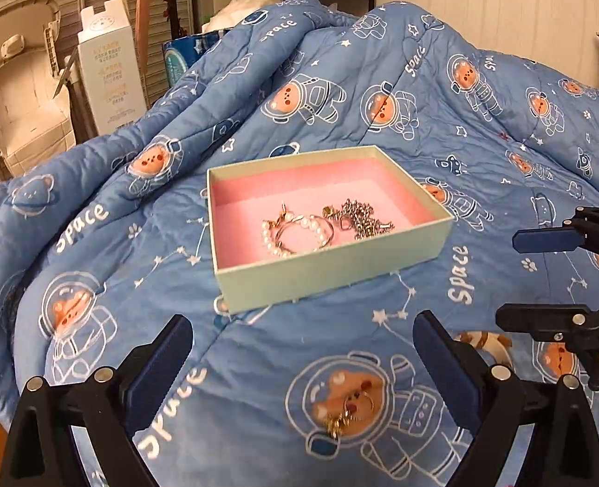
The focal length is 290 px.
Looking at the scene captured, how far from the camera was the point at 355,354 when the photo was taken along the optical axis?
184 mm

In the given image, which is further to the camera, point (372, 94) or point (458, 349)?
point (372, 94)

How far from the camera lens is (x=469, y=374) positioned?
0.221 feet

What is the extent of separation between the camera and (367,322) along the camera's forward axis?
204 millimetres

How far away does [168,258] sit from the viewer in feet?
0.809

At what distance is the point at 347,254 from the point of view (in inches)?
8.04

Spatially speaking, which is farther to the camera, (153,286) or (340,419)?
(153,286)

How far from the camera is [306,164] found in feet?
1.028

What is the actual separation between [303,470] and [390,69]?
18.80 inches

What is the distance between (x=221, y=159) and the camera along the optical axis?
14.27 inches

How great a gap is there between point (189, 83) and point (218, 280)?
14.91 inches

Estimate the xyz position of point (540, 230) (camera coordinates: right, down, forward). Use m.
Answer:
(0.172, -0.007, 0.149)

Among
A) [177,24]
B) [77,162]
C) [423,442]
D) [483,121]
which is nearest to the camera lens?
[423,442]

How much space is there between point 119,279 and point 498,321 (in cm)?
28.9

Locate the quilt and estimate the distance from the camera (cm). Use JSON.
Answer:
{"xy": [164, 246], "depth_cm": 25.7}

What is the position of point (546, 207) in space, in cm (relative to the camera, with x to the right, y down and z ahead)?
(35.0, -4.8, 28.9)

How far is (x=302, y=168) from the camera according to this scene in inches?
12.41

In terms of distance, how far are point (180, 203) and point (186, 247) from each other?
7.7cm
